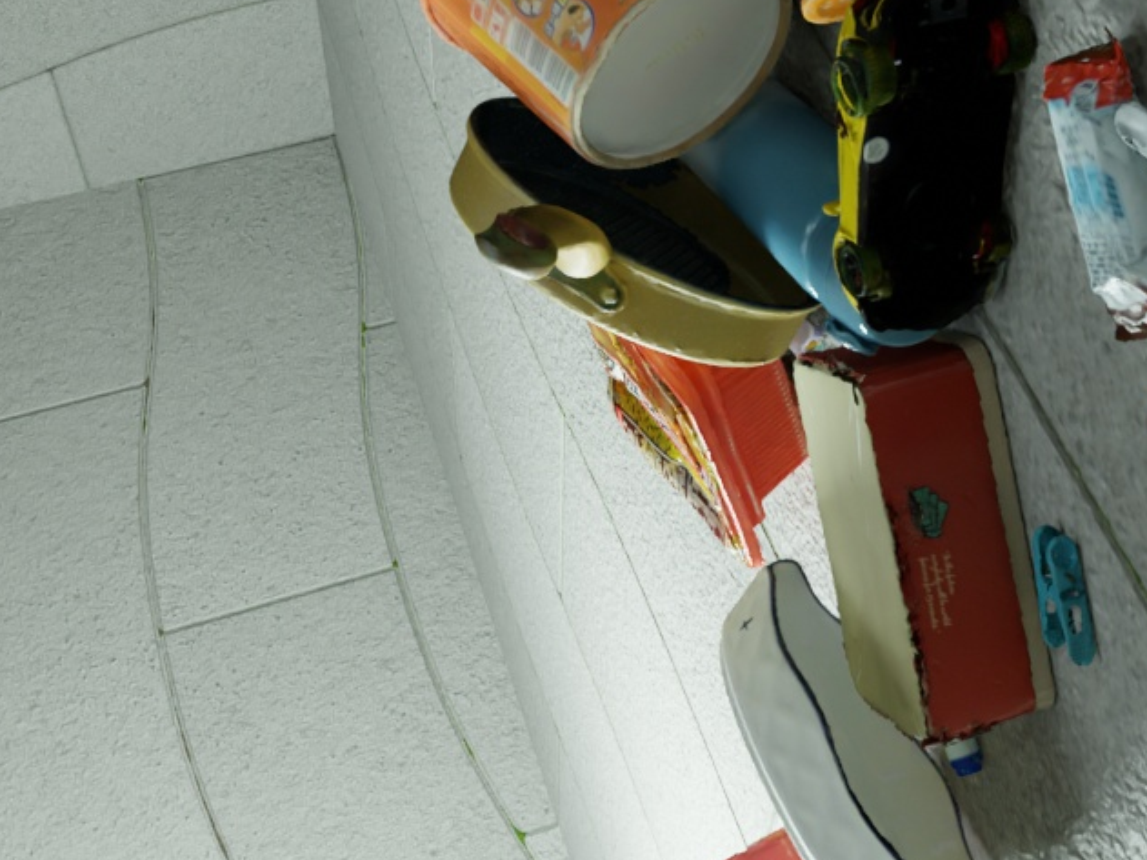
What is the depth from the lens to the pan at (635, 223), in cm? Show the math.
Edge pixels: (453, 166), (809, 322)
True size across the line of sight ≈ 17.5 cm
Apparent size = √((809 - 453)² + (322 - 166)²) = 389 px
Focal length ≈ 1670 px
Distance from the camera = focal length · true size / apparent size = 1670 · 17.5 / 389 = 75.1 cm
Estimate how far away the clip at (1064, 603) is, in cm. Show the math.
Edge pixels: (1053, 526), (1075, 665)
True size across the line of sight ≈ 5.6 cm
Apparent size = √((1075 - 1053)² + (665 - 526)²) = 141 px
Distance from the camera = focal length · true size / apparent size = 1670 · 5.6 / 141 = 66.3 cm
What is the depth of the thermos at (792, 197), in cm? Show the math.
Edge pixels: (737, 114), (932, 336)
True size across the line of sight ≈ 13.6 cm
Apparent size = √((932 - 737)² + (336 - 114)²) = 295 px
Distance from the camera = focal length · true size / apparent size = 1670 · 13.6 / 295 = 77.0 cm
